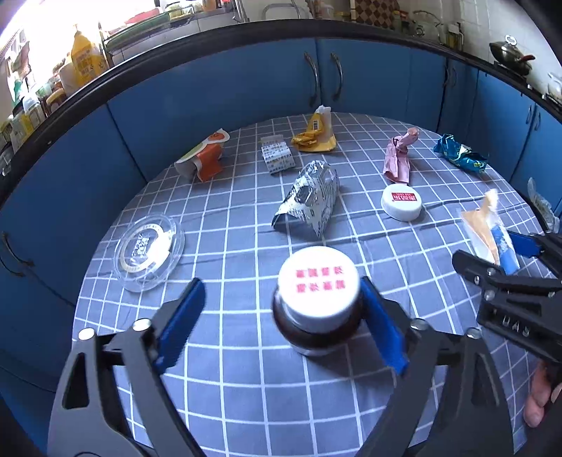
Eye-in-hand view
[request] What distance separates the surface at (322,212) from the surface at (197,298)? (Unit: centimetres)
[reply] 11.7
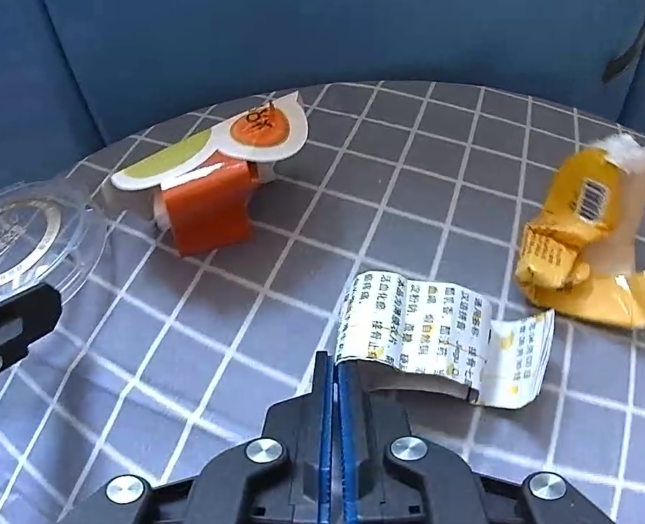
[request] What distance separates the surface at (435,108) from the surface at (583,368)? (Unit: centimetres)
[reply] 14.5
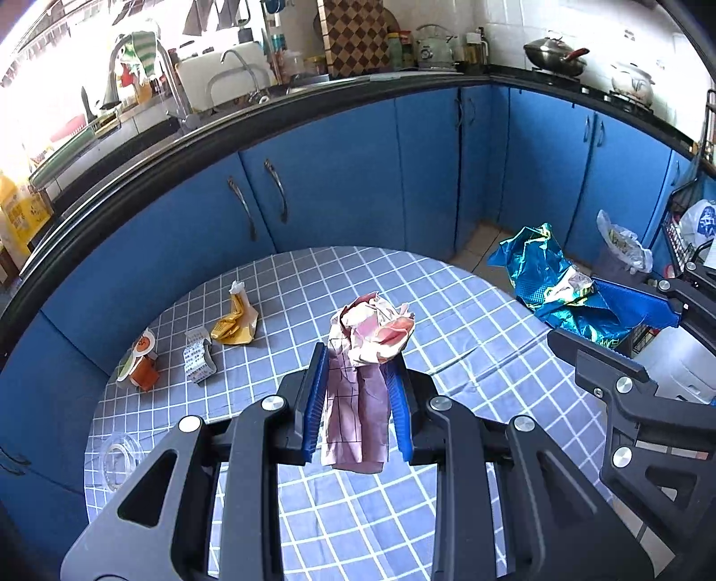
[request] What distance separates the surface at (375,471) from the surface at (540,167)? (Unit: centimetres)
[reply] 128.7
